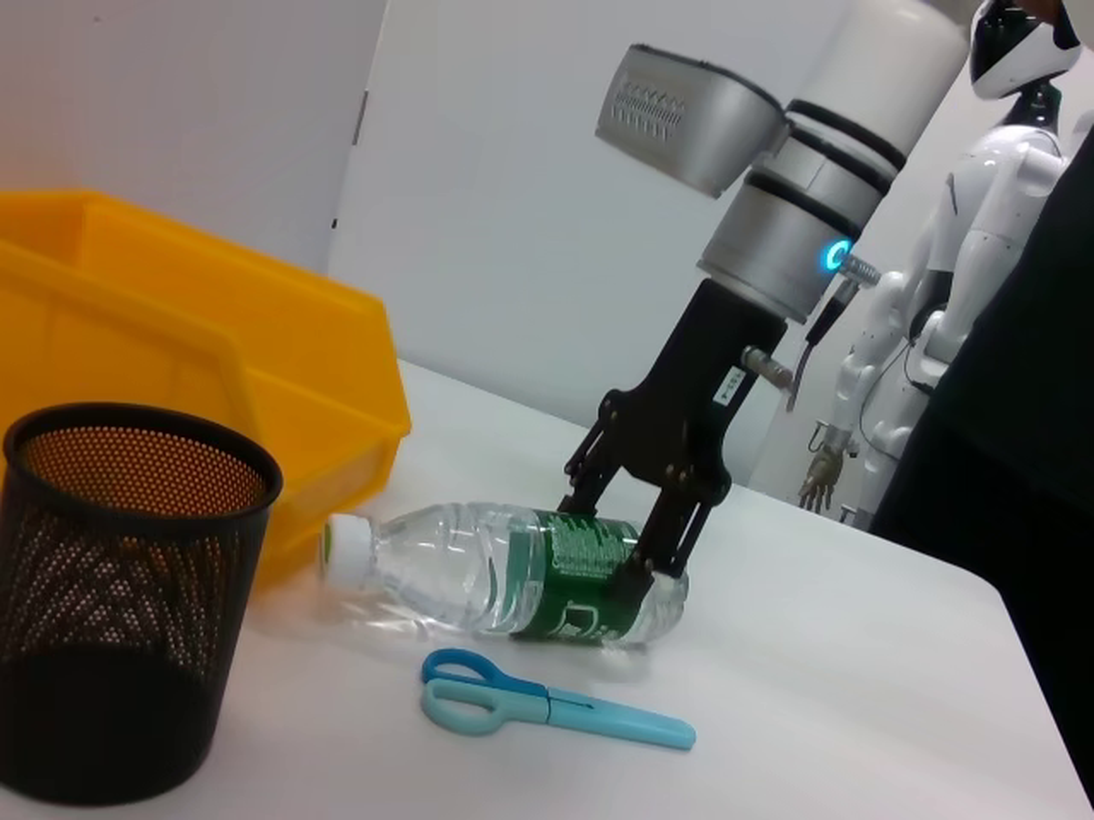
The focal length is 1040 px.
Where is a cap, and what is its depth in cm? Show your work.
Location: (347, 556)
Opposite edges: (347, 515), (347, 588)
Apparent size = 588 - 515 = 73 px
Real size ≈ 3.3 cm
Depth = focal length · real size / apparent size = 1040 · 3.3 / 73 = 47.0 cm
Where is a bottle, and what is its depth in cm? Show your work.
Location: (484, 568)
Opposite edges: (322, 552), (688, 587)
Apparent size = √((688 - 322)² + (587 - 552)²) = 368 px
Real size ≈ 18.4 cm
Depth = focal length · real size / apparent size = 1040 · 18.4 / 368 = 52.0 cm
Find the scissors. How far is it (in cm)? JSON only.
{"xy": [510, 699], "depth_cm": 44.0}
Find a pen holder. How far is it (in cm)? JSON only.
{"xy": [96, 607], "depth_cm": 30.8}
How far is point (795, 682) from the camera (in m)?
0.55
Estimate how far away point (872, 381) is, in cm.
237.2
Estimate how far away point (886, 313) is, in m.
2.33
